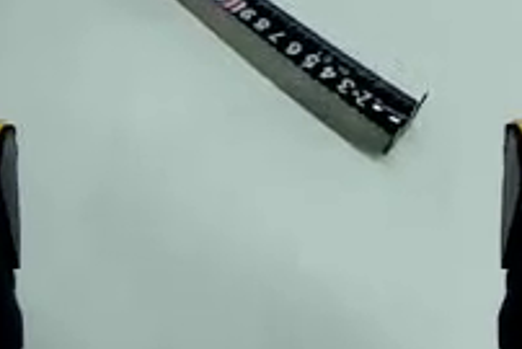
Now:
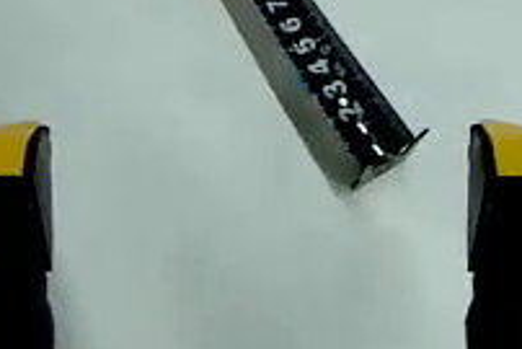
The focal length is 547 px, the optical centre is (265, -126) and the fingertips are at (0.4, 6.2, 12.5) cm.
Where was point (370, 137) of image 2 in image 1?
[386, 112]
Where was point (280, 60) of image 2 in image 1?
[295, 77]
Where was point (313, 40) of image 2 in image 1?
[316, 54]
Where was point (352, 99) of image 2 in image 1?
[361, 89]
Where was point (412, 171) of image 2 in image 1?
[420, 129]
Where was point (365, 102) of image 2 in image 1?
[371, 88]
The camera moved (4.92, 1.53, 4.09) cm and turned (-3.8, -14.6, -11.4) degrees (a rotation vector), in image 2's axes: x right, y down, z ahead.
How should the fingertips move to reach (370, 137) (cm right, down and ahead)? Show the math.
Same point in image 1: (386, 112)
Lens distortion: large, but it mostly cancels out here
Without the rotation = (386, 112) rotated by (3.8, 14.6, 11.4) degrees = (487, 122)
Shift in x = 487 − 370 = 117 px
Pixels from centre = 487 − 265 = 222 px
Depth = (focal length × move right − pixels from centre × move ahead) ÷ shift = (547 × 4.92 − 222 × 4.09) ÷ 117 = (2691.24 − 907.98) ÷ 117 = 1783.26 ÷ 117 = 15.2 cm
Right of the camera ≈ 3.2 cm
Down from the camera ≈ 8.1 cm
Offset = (right, down, depth) − fingertips = (3.2, 8.1, 15.2) − (0.4, 6.2, 12.5) = (2.8, 1.9, 2.7) cm
Between the fingers? no
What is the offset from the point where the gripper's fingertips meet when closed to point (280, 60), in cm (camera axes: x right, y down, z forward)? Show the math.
Same point in image 1: (295, 77)
Lens distortion: small
Without the rotation = (295, 77) rotated by (3.8, 14.6, 11.4) degrees = (398, 59)
Shift in x = 398 − 280 = 118 px
Pixels from centre = 398 − 265 = 133 px
Depth = (focal length × move right − pixels from centre × move ahead) ÷ shift = (547 × 4.92 − 133 × 4.09) ÷ 118 = (2691.24 − 543.97) ÷ 118 = 2147.27 ÷ 118 = 18.2 cm
Right of the camera ≈ 0.5 cm
Down from the camera ≈ 6.4 cm
Offset = (right, down, depth) − fingertips = (0.5, 6.4, 18.2) − (0.4, 6.2, 12.5) = (0.1, 0.2, 5.7) cm
Between the fingers? no
